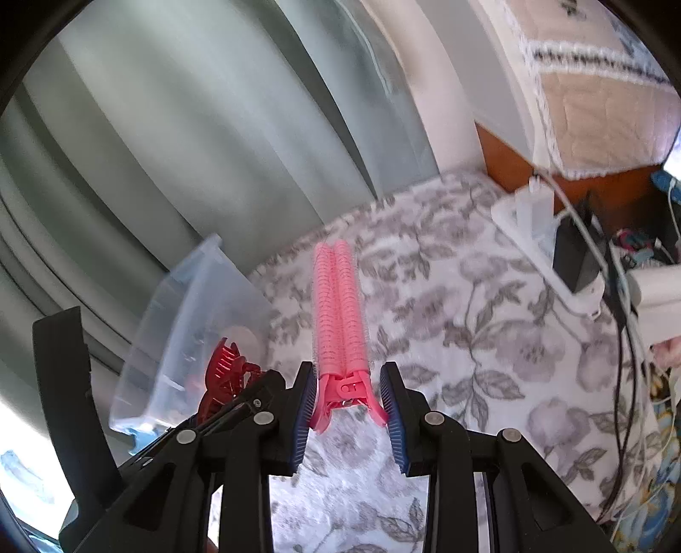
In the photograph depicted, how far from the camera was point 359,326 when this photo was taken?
12.0 cm

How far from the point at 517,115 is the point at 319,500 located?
1.546 ft

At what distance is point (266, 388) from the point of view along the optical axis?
153 mm

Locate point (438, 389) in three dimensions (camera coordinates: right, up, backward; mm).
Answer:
(90, -88, -232)

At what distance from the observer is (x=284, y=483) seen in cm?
24.4

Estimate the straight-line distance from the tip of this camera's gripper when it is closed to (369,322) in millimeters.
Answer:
198

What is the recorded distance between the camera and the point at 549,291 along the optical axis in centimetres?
21.9

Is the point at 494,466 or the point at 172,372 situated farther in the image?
the point at 172,372

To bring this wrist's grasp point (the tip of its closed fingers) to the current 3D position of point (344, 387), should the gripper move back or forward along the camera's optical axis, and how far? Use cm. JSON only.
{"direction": "back", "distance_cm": 2.7}

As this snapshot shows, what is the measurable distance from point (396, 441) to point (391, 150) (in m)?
0.436

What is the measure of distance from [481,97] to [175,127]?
0.463 m

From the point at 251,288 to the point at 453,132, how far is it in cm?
44.9

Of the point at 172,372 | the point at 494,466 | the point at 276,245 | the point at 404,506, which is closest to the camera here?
the point at 494,466

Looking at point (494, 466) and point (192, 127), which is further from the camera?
point (192, 127)

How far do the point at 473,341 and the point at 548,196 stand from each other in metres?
0.177

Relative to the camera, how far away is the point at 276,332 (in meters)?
0.409

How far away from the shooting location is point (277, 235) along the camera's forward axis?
0.507 metres

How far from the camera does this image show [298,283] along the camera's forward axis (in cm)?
45.5

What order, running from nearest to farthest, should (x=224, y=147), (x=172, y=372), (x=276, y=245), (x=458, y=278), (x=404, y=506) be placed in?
(x=404, y=506), (x=172, y=372), (x=458, y=278), (x=224, y=147), (x=276, y=245)

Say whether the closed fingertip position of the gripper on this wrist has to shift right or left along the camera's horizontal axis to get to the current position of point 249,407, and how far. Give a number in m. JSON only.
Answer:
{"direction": "left", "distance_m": 0.053}

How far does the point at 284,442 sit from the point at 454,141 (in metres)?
0.502

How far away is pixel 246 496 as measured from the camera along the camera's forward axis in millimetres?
45

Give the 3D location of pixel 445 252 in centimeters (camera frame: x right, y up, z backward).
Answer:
(13.3, 6.2, -32.6)

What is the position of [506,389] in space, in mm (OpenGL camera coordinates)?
(147, -82, -196)

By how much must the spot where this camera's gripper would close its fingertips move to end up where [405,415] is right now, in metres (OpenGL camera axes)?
(0.019, -0.002, 0.050)

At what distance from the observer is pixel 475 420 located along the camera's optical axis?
196mm

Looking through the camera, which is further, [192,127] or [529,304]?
[192,127]
